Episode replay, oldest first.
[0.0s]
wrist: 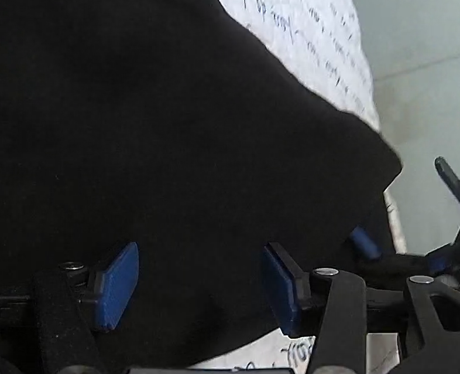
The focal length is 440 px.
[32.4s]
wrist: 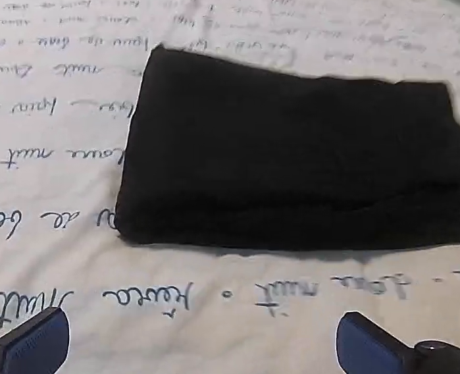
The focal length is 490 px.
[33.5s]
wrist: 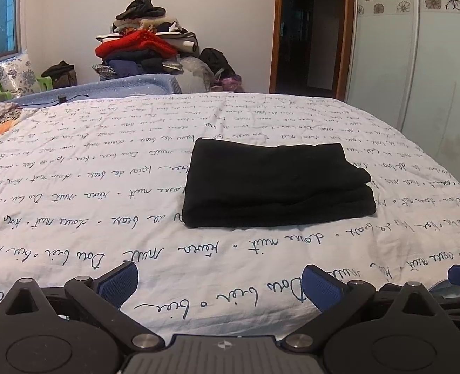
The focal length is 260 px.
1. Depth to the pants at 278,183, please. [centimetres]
33.9 cm
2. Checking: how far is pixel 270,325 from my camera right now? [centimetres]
19.0 cm
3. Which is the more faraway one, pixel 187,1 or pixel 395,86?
pixel 187,1
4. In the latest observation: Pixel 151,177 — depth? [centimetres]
40.1 cm
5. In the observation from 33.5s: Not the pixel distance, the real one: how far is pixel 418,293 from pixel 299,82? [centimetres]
407.2 cm
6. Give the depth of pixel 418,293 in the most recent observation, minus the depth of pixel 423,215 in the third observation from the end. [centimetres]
-74.3 cm
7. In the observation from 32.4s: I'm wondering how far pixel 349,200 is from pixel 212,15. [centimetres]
38.9 cm
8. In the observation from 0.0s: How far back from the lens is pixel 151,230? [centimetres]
16.4 cm
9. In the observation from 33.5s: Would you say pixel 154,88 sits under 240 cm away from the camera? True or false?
true
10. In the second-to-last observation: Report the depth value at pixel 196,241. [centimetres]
26.3 cm
